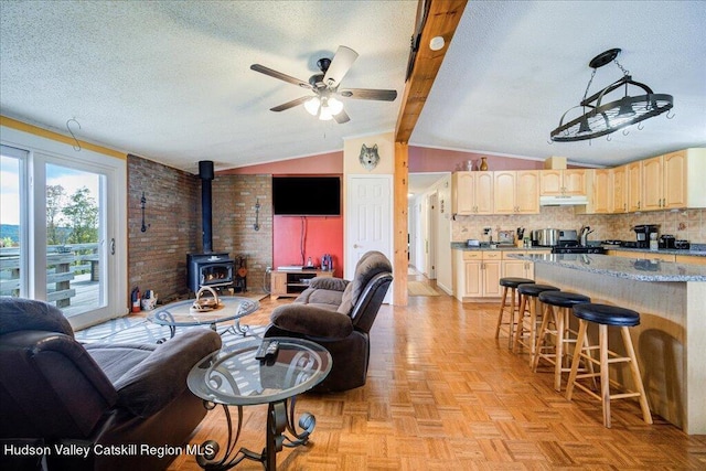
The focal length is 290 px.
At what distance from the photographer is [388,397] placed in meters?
2.01

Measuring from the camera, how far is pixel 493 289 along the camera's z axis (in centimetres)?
457

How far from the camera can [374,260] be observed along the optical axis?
87.0 inches

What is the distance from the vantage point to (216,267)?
15.9 feet

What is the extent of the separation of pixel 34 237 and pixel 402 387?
3881 mm

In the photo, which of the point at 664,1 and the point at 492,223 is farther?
the point at 492,223

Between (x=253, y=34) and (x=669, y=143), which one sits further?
(x=669, y=143)

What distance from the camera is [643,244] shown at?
14.0 ft

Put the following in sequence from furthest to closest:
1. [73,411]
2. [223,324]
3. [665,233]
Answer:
1. [665,233]
2. [223,324]
3. [73,411]

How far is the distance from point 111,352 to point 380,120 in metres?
3.84

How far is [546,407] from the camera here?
188 centimetres

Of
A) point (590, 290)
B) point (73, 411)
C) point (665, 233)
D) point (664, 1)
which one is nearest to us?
point (73, 411)

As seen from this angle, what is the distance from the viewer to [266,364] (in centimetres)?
145

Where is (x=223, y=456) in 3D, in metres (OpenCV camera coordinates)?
(-0.67, 1.15, 1.50)

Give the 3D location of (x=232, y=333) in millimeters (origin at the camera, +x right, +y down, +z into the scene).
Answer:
(-1316, 1070, 3137)

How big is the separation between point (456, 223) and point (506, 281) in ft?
7.66

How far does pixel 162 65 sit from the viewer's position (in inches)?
88.2

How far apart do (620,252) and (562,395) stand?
3.49m

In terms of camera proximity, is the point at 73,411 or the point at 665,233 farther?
the point at 665,233

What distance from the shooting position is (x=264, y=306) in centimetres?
448

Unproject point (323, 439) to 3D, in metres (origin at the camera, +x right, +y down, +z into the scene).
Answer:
(-0.16, 1.14, 1.60)

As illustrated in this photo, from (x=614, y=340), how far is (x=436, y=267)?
434 centimetres

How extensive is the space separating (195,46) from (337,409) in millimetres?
2702
